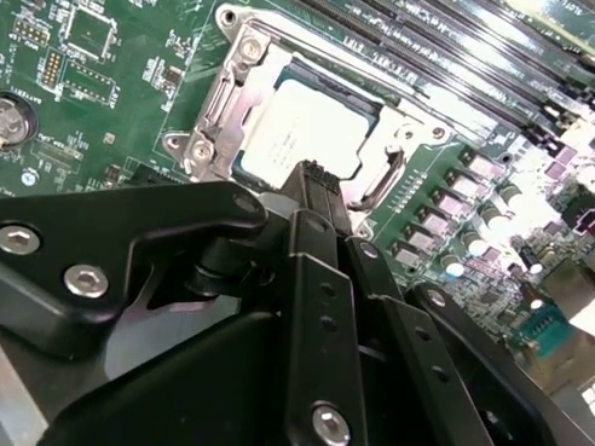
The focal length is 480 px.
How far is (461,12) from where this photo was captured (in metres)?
0.17

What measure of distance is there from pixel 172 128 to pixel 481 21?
0.12 metres

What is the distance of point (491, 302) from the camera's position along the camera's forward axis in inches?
9.58

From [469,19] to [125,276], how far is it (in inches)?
6.11

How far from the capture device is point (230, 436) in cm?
6.4

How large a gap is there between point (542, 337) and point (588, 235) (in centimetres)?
5.7

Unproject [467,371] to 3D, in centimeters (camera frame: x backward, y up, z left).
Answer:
(-10.8, -3.3, -3.8)

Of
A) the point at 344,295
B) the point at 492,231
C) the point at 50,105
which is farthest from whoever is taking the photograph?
the point at 492,231

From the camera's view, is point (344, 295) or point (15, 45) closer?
point (344, 295)

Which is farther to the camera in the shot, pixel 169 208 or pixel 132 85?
pixel 132 85

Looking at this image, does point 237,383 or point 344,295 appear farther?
point 344,295

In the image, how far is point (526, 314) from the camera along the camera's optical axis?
24.9 cm

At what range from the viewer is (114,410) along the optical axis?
5.9 cm

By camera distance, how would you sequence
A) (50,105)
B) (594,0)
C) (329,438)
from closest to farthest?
(329,438) < (594,0) < (50,105)

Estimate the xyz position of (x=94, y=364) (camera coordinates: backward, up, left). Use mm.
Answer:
(-72, -22, 31)

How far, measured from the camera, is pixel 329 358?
7.6cm

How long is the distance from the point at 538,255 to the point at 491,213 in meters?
0.04

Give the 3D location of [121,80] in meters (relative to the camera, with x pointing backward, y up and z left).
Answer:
(-0.187, 0.057, 0.070)

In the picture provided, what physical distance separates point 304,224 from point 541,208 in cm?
14.3

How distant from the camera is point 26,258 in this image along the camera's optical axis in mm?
69

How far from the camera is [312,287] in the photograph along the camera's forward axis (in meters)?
0.09

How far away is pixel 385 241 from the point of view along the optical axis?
0.739 ft

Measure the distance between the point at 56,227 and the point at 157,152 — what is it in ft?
0.43
